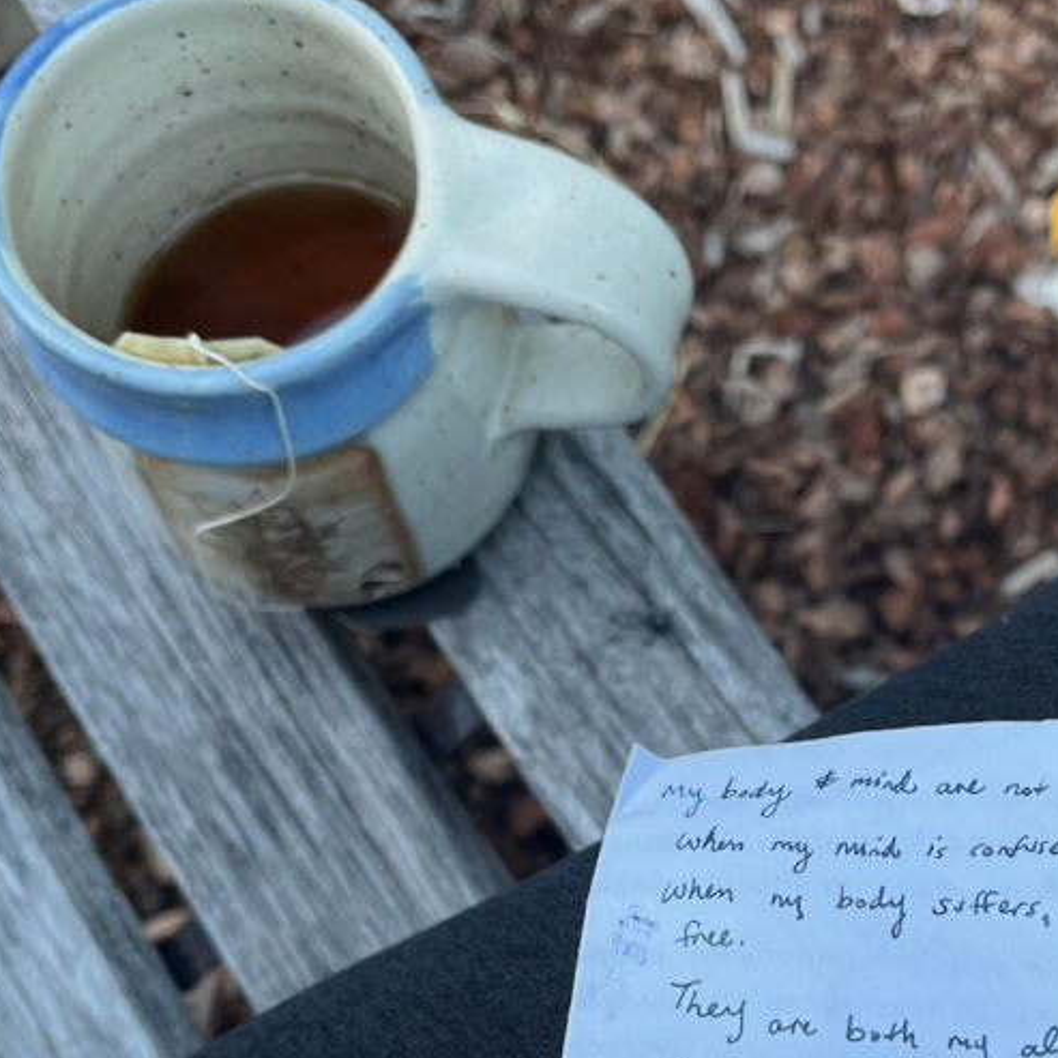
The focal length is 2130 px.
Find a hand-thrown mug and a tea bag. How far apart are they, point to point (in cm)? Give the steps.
Hand-thrown mug: pixel (378, 374), depth ~ 39.5 cm
Tea bag: pixel (192, 350), depth ~ 38.6 cm
Gap across the image ~ 3.3 cm
Depth gap = 39.5 - 38.6 = 0.9 cm
Distance = sqrt(gap across the image**2 + depth gap**2) = sqrt(3.3**2 + 0.9**2) = 3.4 cm
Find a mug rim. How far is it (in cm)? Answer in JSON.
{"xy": [104, 355], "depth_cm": 37.9}
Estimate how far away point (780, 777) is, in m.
0.42
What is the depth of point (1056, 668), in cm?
41.7
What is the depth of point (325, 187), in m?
0.45
